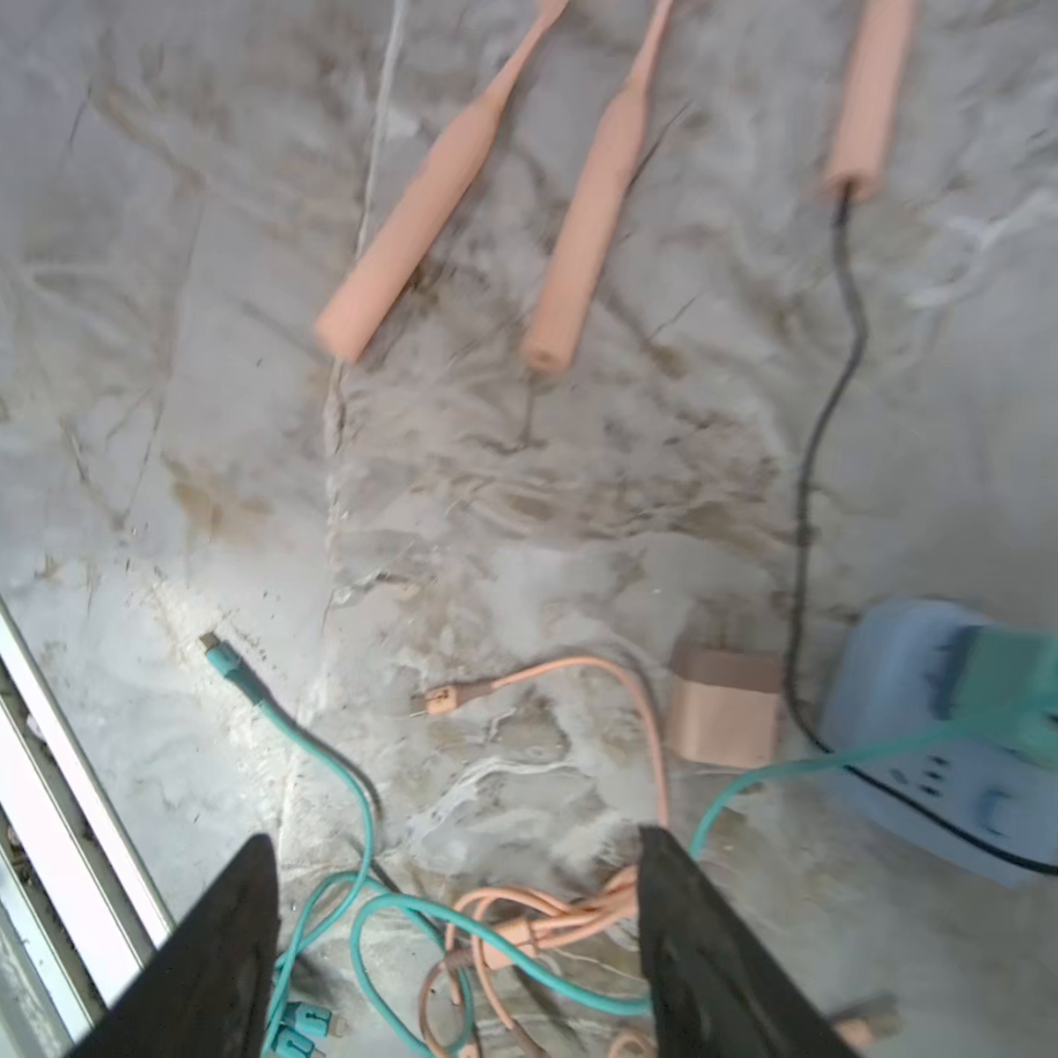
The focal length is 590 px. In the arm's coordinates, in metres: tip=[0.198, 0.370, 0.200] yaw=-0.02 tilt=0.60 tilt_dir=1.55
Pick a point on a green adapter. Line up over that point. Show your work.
Green adapter: at (1039, 696)
Where the gripper would land: (464, 700)
Gap right in the picture ≈ 0.207 m
Gap up in the picture ≈ 0.012 m
Picture right, in the arm's axes = (cos(yaw), sin(yaw)) = (cos(-0.02), sin(-0.02)) = (1.000, -0.020)
Picture up, in the arm's axes = (-sin(yaw), cos(yaw)) = (0.020, 1.000)
Move = gap right × picture right + gap up × picture up = 0.207 × (1.000, -0.020) + 0.012 × (0.020, 1.000) = (0.207, 0.008) m
New position = tip + move = (0.198, 0.370) + (0.207, 0.008) = (0.405, 0.378) m
Length of the move = √(0.207² + 0.008²) = 0.207 m
Lined up before the move (within 0.02 m)? 0.207 ≥ 0.02, so no
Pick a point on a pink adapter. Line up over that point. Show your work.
Pink adapter: at (722, 711)
Where the gripper would land: (464, 700)
Gap right in the picture ≈ 0.111 m
Gap up in the picture ≈ -0.001 m
Picture right, in the arm's axes = (cos(yaw), sin(yaw)) = (cos(-0.02), sin(-0.02)) = (1.000, -0.020)
Picture up, in the arm's axes = (-sin(yaw), cos(yaw)) = (0.020, 1.000)
Move = gap right × picture right + gap up × picture up = 0.111 × (1.000, -0.020) + (-0.001) × (0.020, 1.000) = (0.111, -0.003) m
New position = tip + move = (0.198, 0.370) + (0.111, -0.003) = (0.309, 0.367) m
Length of the move = √(0.111² + (-0.003)²) = 0.111 m
Lined up before the move (within 0.02 m)? 0.111 ≥ 0.02, so no
